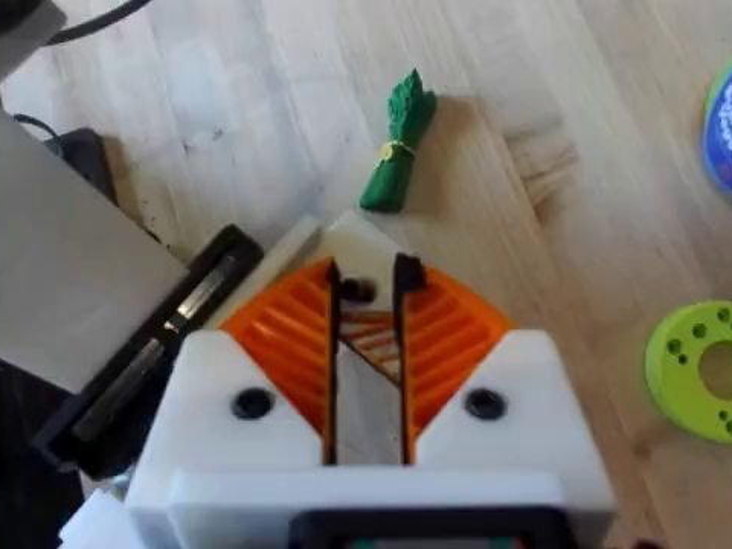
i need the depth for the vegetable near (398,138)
0.40 m
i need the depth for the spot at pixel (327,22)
0.45 m
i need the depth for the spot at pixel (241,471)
0.11 m
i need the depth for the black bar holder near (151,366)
0.20 m
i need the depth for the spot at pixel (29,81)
0.46 m
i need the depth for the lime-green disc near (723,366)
0.38 m
